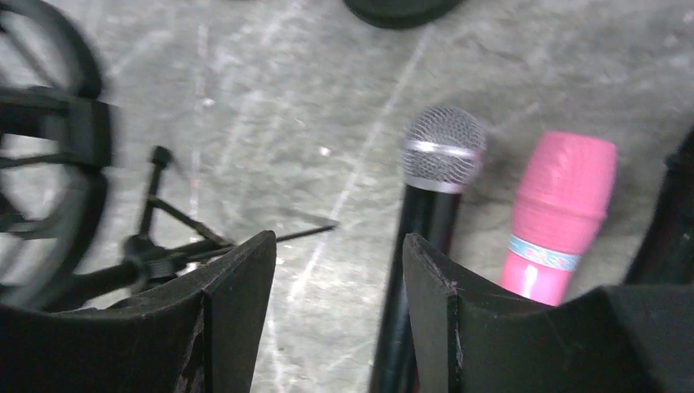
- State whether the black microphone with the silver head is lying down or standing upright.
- Lying down
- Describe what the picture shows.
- Two dark gripper fingers are over a grey marbled surface holding a black microphone with a silver mesh head, a pink microphone, and some black objects including a small stand with thin legs.
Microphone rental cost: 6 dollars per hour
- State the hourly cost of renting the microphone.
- 6 dollars
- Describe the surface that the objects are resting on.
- A grey, marble-like surface
- What's the camera depth reading for the spot at pixel (162, 60)?
- 303mm
- What is the distance between the pink microphone @ (564, 205) and the spot at pixel (24, 182), measured point to point?
- 491mm
- I'd like to know which is nearer the camera: the pink microphone @ (564, 205) or the spot at pixel (24, 182).
- the pink microphone @ (564, 205)
